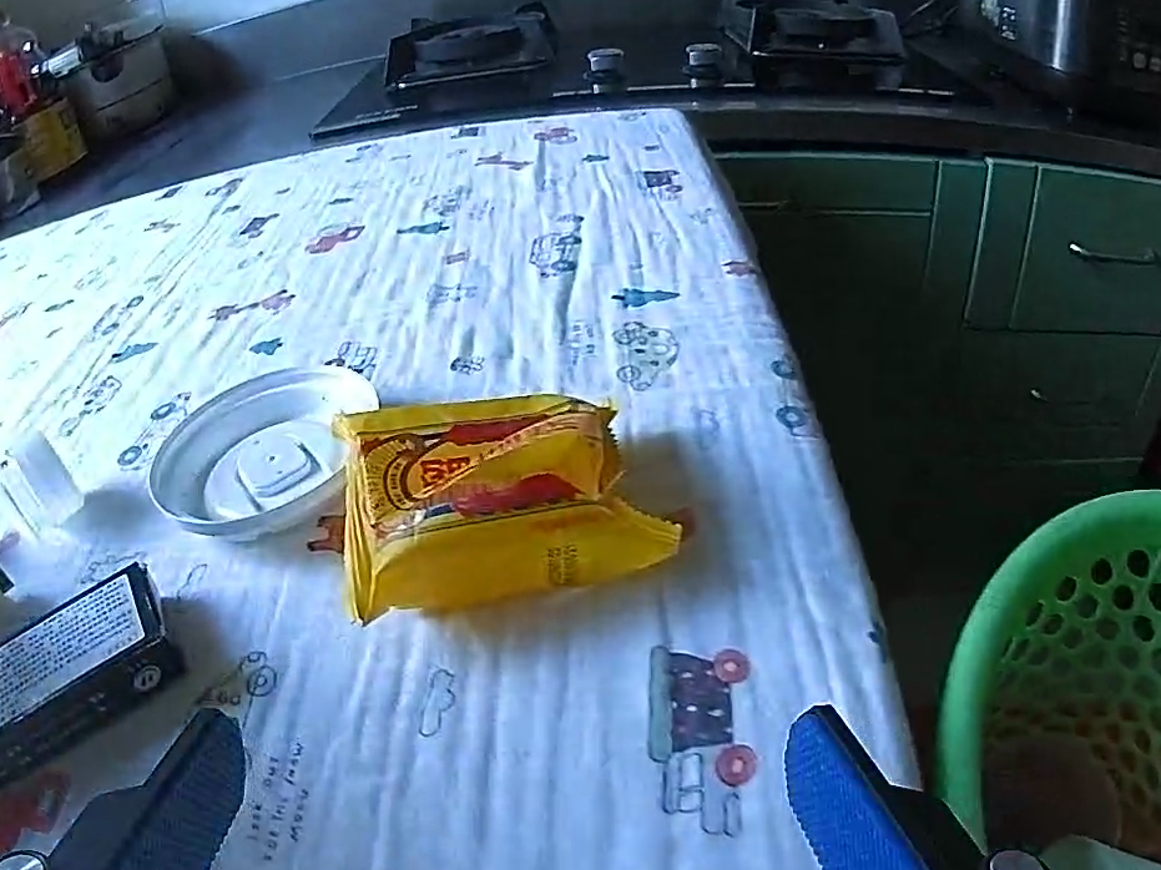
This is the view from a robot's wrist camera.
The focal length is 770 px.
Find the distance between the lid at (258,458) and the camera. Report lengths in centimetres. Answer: 29.0cm
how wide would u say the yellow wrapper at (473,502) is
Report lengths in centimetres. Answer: 8.2cm
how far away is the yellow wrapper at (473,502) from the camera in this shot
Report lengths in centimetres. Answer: 20.9cm
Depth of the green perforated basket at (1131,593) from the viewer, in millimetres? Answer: 251mm
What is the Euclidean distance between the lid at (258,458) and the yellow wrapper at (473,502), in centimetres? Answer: 12.1cm
